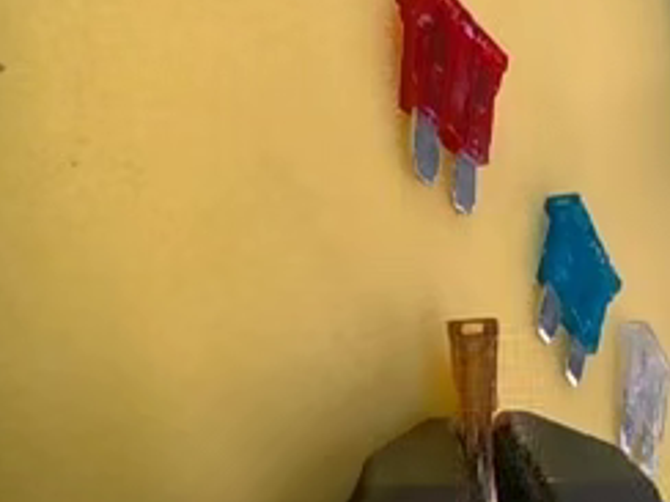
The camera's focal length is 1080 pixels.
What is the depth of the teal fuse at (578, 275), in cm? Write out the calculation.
Actual span ≈ 2.4 cm
Endpoints: (578, 196), (578, 382)
Span in the image = 382 - 196 = 186 px
Depth = focal length × actual span / span in the image = 1080 × 2.4 / 186 = 13.9 cm
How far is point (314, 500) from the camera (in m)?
0.083
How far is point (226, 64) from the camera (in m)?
0.080
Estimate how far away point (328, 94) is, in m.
0.093
